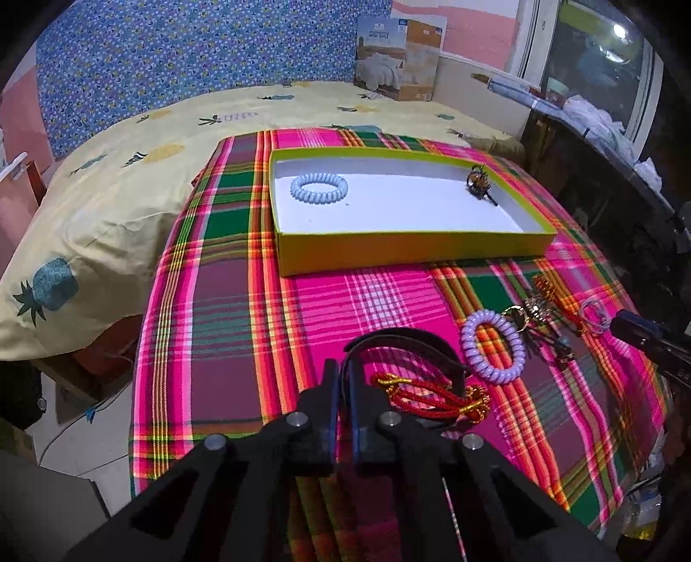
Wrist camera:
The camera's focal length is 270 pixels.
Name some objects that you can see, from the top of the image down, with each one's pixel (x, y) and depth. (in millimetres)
1. light blue spiral hair tie: [297, 190]; 225 mm
2. yellow-green open box: [398, 207]; 238 mm
3. plaid tablecloth: [229, 345]; 136 mm
4. black headband: [428, 346]; 132 mm
5. purple spiral hair tie: [480, 365]; 138 mm
6. red braided cord bracelet: [476, 403]; 115 mm

